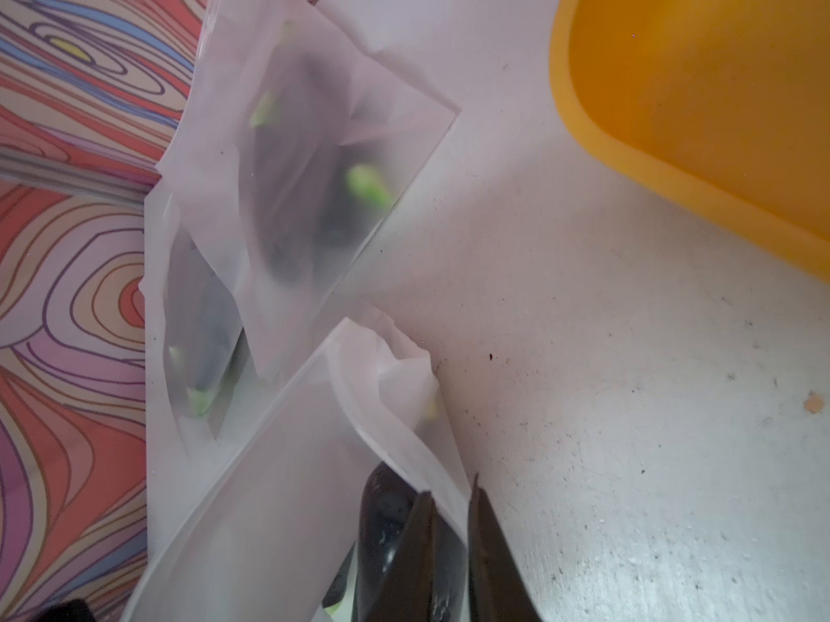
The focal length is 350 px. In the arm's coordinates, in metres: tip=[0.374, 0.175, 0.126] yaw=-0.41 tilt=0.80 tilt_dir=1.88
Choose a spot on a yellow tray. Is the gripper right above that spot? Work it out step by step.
Yellow tray: pixel (788, 115)
Spot straight below the gripper: (573, 431)
Error right in the picture ~ 0.093 m
Error up in the picture ~ 0.130 m
Picture right, in the arm's axes = (cos(yaw), sin(yaw)) = (cos(-0.41), sin(-0.41)) = (0.917, -0.399)
Picture up, in the arm's axes = (-sin(yaw), cos(yaw)) = (0.399, 0.917)
Move = error right * picture right + error up * picture up = 0.093 * (0.917, -0.399) + 0.130 * (0.399, 0.917) = (0.137, 0.082) m
New position = tip + move = (0.374, 0.175) + (0.137, 0.082) = (0.511, 0.257) m
Distance to move = sqrt(0.137**2 + 0.082**2) = 0.160 m
Lined up (within 0.02 m)? 0.160 >= 0.02, so no
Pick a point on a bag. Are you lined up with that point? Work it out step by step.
Bag: pixel (307, 137)
Spot straight below the gripper: (573, 431)
Error right in the picture ~ -0.178 m
Error up in the picture ~ 0.190 m
Picture right, in the arm's axes = (cos(yaw), sin(yaw)) = (cos(-0.41), sin(-0.41)) = (0.917, -0.399)
Picture up, in the arm's axes = (-sin(yaw), cos(yaw)) = (0.399, 0.917)
Move = error right * picture right + error up * picture up = -0.178 * (0.917, -0.399) + 0.190 * (0.399, 0.917) = (-0.087, 0.245) m
New position = tip + move = (0.374, 0.175) + (-0.087, 0.245) = (0.287, 0.420) m
Distance to move = sqrt((-0.087)**2 + 0.245**2) = 0.260 m
Lined up (within 0.02 m)? 0.260 >= 0.02, so no
